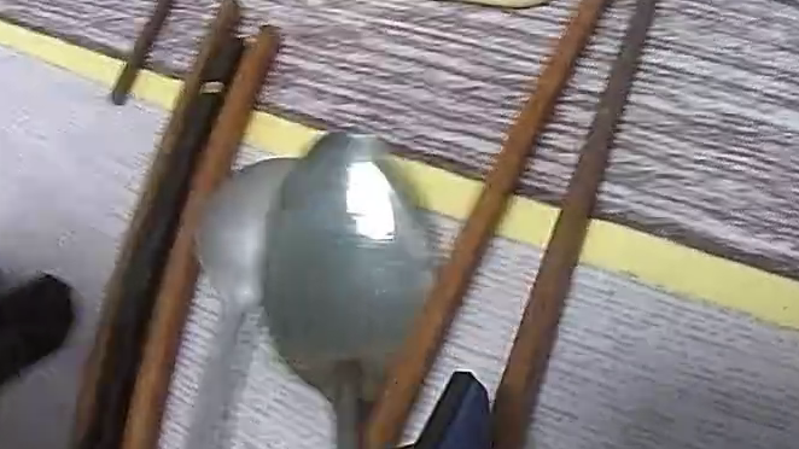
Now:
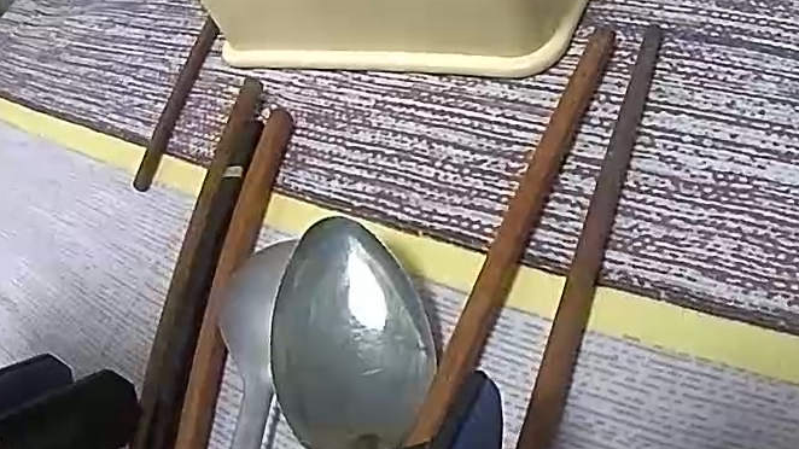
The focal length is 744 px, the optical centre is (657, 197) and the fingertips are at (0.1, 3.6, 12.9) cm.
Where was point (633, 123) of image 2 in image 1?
[634, 60]
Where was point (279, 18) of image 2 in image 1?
out of view
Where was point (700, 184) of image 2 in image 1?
[703, 124]
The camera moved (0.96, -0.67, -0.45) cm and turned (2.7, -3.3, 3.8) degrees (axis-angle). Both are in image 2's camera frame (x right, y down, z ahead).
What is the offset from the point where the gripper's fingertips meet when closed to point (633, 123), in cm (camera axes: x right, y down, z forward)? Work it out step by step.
Match in image 1: (634, 60)
Lens distortion: small
Corrected for the turn = (634, 60) rotated by (-2.7, 3.3, -3.8) degrees = (669, 96)
Disparity in x = 669 - 633 = 36 px
Pixels from centre = 669 - 657 = 12 px
Depth = (focal length * move right - pixels from centre * move ahead) / disparity = (744 * 0.96 - 12 * (-0.45)) / 36 = (714.24 - (-5.4)) / 36 = 719.64 / 36 = 20.0 cm
Right of the camera = (x - centre x) * depth / focal length = (633 - 657) * 20.0 / 744 = -0.6 cm
Down from the camera = (y - centre y) * depth / focal length = (123 - 197) * 20.0 / 744 = -2.0 cm
From the fingertips = (right, down, depth) - fingertips = (-0.6, -2.0, 20.0) - (0.1, 3.6, 12.9) = (-0.7, -5.6, 7.1) cm
Would the fingertips close on that exact spot? no
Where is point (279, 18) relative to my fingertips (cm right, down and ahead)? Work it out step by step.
Match in image 1: out of view, so can't triangulate
Depth ~ 21.0 cm
Right of the camera ~ -12.0 cm
Down from the camera ~ -5.7 cm
From the fingertips = (right, down, depth) - fingertips = (-12.0, -5.7, 21.0) - (0.1, 3.6, 12.9) = (-12.1, -9.3, 8.1) cm
Would the fingertips close on that exact spot? no
